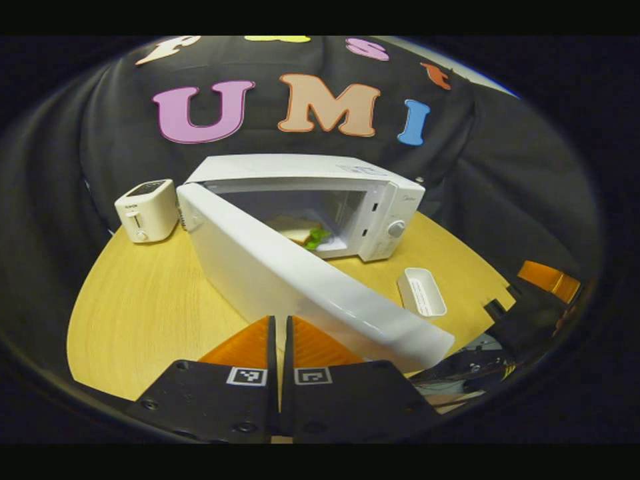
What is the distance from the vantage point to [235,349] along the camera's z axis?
0.093 metres

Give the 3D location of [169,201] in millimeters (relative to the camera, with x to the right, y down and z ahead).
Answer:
(-407, -127, 467)

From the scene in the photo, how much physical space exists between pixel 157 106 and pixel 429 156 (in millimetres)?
1022

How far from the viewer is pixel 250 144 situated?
0.579 m

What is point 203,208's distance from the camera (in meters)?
0.200

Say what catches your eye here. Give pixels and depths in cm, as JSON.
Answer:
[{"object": "toaster", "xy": [146, 209], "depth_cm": 37.3}, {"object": "microwave", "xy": [321, 180], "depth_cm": 31.7}, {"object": "wooden table", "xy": [149, 313], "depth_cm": 27.8}, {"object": "sandwich", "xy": [305, 232], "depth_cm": 42.4}, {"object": "white tray", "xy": [422, 292], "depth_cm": 41.9}]

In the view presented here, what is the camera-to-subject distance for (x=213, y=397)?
0.050m

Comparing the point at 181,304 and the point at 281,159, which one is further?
the point at 281,159

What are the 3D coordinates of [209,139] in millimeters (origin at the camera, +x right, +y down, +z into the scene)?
(-324, -360, 520)

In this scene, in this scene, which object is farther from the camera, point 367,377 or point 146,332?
point 146,332

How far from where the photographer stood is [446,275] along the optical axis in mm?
509

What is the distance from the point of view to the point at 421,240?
63.7 cm

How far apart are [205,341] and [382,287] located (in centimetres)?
36.7

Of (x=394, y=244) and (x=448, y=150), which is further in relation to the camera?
(x=448, y=150)

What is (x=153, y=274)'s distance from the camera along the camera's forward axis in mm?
359

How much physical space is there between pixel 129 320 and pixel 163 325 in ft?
0.265

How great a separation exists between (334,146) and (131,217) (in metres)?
0.664

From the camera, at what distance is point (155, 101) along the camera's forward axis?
361mm
